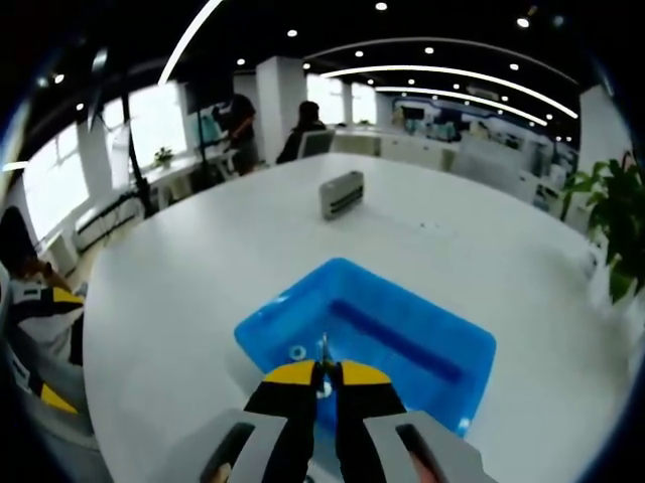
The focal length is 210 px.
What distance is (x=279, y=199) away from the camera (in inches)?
19.54

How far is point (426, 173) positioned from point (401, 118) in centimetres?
490.5

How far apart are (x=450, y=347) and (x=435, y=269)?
0.143 meters

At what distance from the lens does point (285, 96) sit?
299.1 cm

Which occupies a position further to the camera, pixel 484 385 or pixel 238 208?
pixel 238 208

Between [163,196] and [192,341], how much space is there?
75.53 inches

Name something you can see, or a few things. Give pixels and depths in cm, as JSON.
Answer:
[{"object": "container", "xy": [408, 337], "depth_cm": 17.6}]

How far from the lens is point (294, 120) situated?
3.419 meters

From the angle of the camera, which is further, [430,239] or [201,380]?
[430,239]

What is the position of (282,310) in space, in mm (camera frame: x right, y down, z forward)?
(-36, 46, 174)

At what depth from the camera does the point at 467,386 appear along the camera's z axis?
113 millimetres

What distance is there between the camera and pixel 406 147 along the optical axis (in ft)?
7.113

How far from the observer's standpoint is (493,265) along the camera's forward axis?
0.866ft

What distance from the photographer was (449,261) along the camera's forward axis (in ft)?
0.918

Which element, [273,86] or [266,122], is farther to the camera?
[266,122]

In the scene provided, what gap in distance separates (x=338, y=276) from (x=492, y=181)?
4.707ft

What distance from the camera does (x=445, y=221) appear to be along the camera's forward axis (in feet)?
1.243

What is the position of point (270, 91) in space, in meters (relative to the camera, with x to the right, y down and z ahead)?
(-0.993, -2.982, 2.899)
